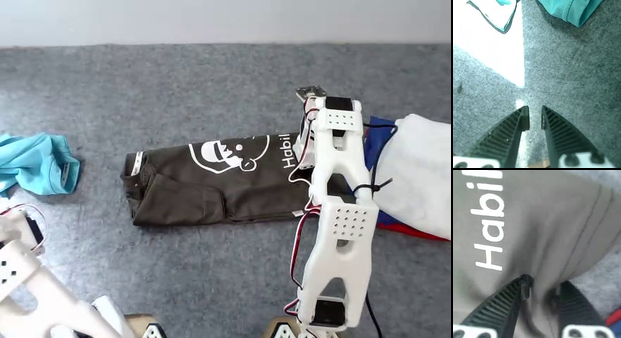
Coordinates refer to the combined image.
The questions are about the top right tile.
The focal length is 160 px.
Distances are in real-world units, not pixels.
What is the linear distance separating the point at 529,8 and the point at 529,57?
75 millimetres

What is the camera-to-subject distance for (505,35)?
25.1 centimetres

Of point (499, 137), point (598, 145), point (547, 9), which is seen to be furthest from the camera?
point (598, 145)

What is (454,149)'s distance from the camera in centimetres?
26.9

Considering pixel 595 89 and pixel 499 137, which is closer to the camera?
pixel 499 137

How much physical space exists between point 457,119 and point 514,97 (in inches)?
4.11

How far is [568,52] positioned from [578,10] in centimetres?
6.3

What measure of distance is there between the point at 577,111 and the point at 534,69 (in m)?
0.093

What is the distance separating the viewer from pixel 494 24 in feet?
0.802

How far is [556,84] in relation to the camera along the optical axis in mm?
247

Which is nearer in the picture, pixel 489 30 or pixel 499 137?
pixel 499 137

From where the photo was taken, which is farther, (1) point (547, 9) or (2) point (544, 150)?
(2) point (544, 150)

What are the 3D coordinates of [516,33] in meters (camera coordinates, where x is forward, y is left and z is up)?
(0.249, 0.032, 0.079)

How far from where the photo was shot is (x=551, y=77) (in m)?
0.247

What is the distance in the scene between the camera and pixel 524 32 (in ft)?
0.813

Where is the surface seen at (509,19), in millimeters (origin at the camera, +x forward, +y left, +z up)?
(244, 42, 99)

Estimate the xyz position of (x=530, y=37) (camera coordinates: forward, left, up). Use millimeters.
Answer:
(247, 11, 73)

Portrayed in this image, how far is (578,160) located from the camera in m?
0.074

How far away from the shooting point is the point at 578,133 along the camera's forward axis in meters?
0.099

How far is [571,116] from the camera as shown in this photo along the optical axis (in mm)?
246

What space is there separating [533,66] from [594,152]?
7.20 inches

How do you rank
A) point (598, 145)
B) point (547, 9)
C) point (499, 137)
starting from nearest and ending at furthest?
point (499, 137), point (547, 9), point (598, 145)

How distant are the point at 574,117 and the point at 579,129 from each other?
0.021 m
